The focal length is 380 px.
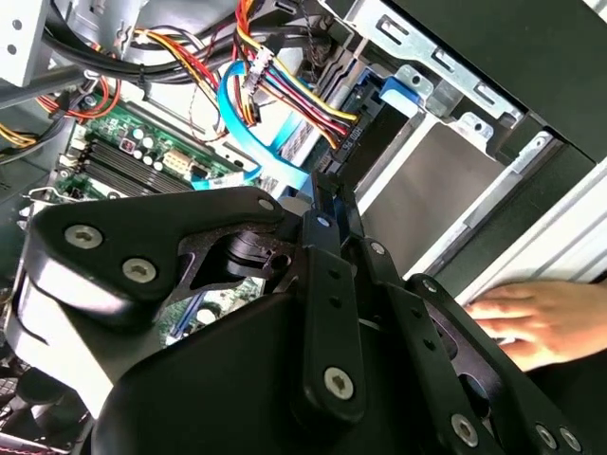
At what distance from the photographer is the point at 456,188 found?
0.23 m

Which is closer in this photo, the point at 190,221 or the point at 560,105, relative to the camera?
the point at 190,221

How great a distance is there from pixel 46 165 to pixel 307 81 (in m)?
0.24

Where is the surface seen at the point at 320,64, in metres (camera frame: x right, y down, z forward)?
(0.013, -0.114, 0.265)

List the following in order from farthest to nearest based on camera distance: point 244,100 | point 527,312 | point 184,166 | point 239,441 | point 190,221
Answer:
point 527,312, point 184,166, point 244,100, point 190,221, point 239,441

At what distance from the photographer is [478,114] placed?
0.16m

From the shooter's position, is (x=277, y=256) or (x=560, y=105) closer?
(x=277, y=256)

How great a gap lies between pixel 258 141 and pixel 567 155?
0.422 ft

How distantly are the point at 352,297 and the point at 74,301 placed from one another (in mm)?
57

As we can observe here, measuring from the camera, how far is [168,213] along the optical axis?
8.8 centimetres

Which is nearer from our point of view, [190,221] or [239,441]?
[239,441]

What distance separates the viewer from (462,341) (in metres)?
0.11

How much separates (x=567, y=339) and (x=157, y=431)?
1.468ft

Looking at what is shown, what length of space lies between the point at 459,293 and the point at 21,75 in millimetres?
218

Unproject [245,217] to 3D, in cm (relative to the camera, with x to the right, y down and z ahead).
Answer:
(-1.6, -0.2, 10.3)

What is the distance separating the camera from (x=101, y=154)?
309mm

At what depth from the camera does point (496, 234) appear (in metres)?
0.17

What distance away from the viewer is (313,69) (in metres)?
0.24

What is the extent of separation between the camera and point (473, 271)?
0.600 feet

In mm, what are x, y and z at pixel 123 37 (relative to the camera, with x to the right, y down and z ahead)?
(-112, -119, 234)

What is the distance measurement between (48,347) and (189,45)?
25.9cm

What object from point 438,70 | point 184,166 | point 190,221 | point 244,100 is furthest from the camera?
point 184,166

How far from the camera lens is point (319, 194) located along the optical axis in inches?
5.67
